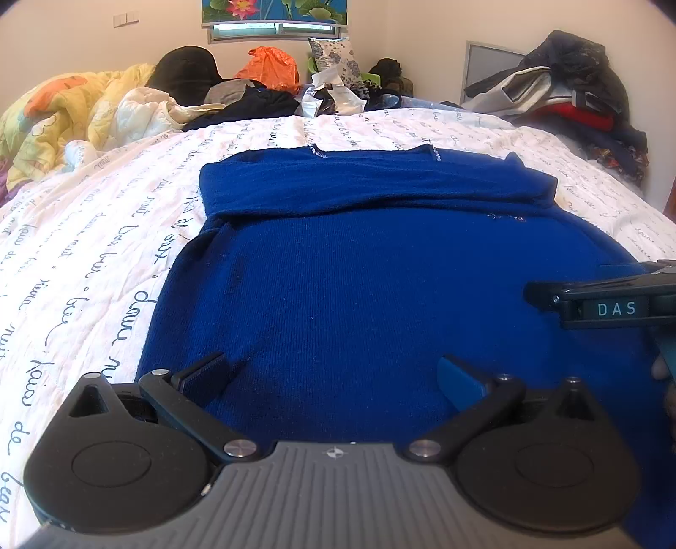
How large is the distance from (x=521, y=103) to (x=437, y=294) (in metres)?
1.648

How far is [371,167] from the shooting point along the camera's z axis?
321 millimetres

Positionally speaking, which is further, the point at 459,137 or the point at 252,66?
the point at 252,66

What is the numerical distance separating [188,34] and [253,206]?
2137 millimetres

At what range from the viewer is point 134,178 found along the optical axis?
14.60 inches

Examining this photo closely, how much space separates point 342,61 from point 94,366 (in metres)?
2.588

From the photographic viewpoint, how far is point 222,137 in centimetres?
51.0

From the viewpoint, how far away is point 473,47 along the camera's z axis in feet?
5.627

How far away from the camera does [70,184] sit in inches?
13.94

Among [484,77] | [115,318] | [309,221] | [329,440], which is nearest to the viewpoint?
[329,440]

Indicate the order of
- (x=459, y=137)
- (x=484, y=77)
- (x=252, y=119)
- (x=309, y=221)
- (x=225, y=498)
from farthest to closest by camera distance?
(x=484, y=77) → (x=252, y=119) → (x=459, y=137) → (x=309, y=221) → (x=225, y=498)

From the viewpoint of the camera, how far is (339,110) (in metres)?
0.769

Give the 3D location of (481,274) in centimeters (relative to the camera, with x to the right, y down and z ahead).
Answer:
(10.2, -0.6, 20.0)

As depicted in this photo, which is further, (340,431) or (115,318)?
(115,318)

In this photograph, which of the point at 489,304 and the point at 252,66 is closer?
the point at 489,304

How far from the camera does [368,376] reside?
14.2 cm

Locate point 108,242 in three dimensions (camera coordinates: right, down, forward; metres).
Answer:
(-0.210, -0.038, 0.238)

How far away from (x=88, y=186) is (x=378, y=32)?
2947 millimetres

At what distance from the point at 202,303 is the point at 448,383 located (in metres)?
0.141

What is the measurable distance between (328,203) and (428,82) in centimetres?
271.0

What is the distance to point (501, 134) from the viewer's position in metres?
0.615

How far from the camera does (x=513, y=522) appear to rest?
34 mm

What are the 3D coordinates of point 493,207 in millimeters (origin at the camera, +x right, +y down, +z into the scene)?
(159, -75, 278)
